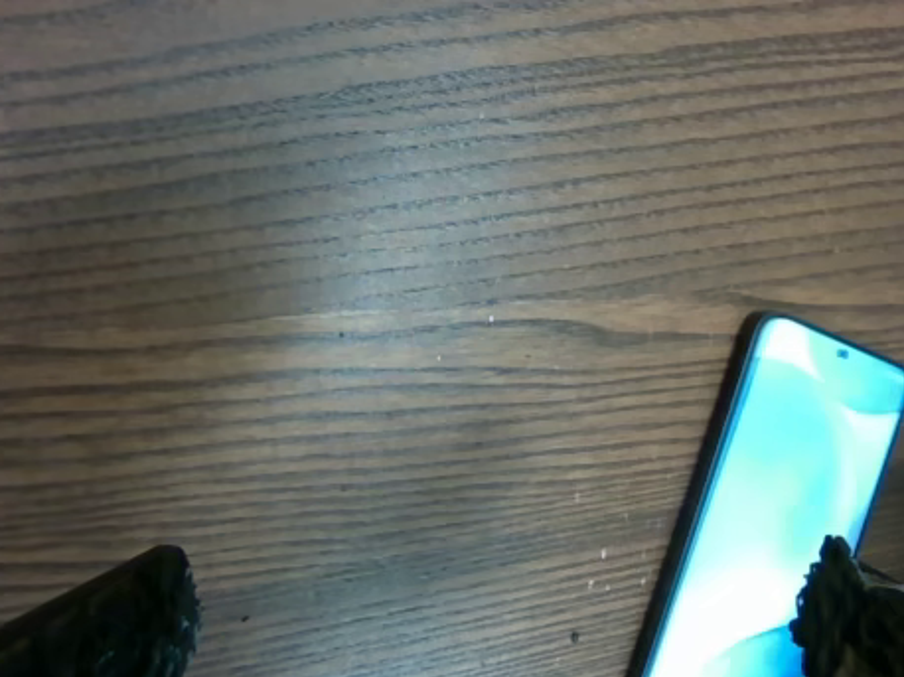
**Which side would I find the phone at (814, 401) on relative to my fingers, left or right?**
right

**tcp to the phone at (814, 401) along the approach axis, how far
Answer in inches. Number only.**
4.9

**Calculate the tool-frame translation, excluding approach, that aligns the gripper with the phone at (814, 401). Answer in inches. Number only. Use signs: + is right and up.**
[4.2, -1.6]

